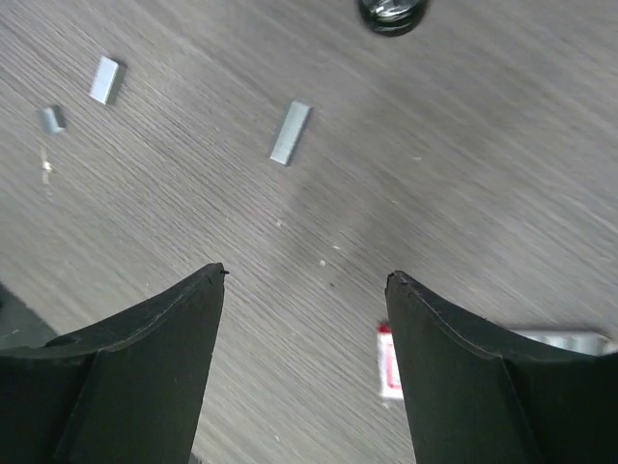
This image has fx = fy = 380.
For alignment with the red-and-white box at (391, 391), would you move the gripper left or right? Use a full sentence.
Compared with the jaws, the red-and-white box at (391, 391) is off to the right.

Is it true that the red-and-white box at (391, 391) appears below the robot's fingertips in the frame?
Yes.

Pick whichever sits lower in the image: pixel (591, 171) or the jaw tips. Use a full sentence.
The jaw tips are lower in the image.

